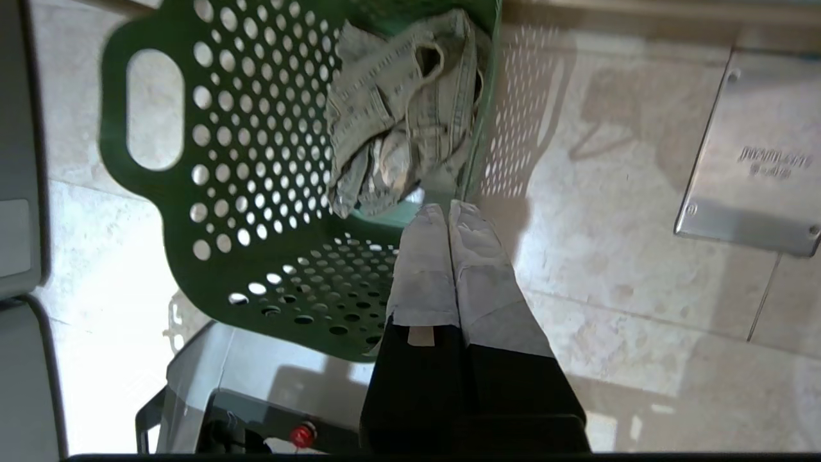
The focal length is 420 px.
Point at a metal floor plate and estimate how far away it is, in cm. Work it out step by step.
Pixel: (751, 206)
Opposite edges: (745, 244), (779, 56)
Span in the image = √((779 - 745)² + (244 - 56)²) = 191 px
Physical span ≈ 22.2 cm
Distance = focal length · physical span / span in the image = 420 · 22.2 / 191 = 48.8 cm
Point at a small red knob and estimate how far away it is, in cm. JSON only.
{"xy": [303, 435], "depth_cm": 47.3}
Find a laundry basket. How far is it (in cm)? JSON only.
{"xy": [283, 267], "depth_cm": 51.5}
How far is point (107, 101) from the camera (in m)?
0.329
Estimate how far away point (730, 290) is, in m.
0.535
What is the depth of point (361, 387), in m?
0.440
